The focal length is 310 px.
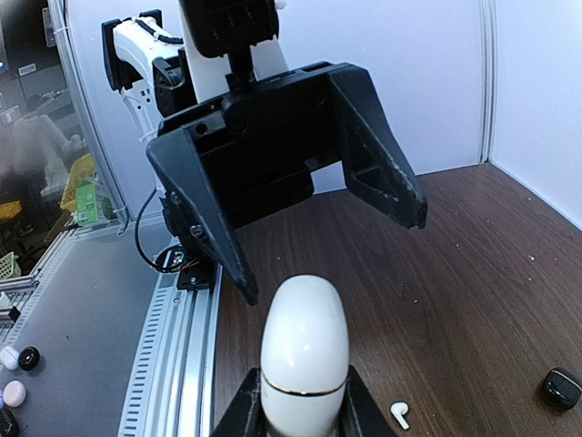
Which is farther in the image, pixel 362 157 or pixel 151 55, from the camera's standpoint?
pixel 151 55

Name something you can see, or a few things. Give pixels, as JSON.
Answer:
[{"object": "stubby black earbud", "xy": [561, 387]}]

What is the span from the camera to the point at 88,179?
0.750 metres

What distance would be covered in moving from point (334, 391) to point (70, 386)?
19.54 inches

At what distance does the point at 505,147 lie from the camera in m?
0.680

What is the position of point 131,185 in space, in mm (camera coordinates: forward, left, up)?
(704, 415, 79)

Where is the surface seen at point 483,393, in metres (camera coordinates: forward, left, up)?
(0.266, -0.214, -0.202)

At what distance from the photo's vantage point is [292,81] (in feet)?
0.434

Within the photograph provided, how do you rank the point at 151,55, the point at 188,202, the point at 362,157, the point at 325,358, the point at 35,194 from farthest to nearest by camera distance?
the point at 35,194 > the point at 151,55 > the point at 362,157 > the point at 188,202 > the point at 325,358

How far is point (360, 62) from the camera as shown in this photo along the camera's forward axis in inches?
24.68

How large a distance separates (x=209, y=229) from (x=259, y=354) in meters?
0.329

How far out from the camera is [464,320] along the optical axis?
0.358m

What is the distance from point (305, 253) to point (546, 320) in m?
0.411

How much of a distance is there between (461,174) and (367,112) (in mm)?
696

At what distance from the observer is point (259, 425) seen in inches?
2.71

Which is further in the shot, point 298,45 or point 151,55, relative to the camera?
point 298,45

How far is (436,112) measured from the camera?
707 mm

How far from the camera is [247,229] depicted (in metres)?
0.632
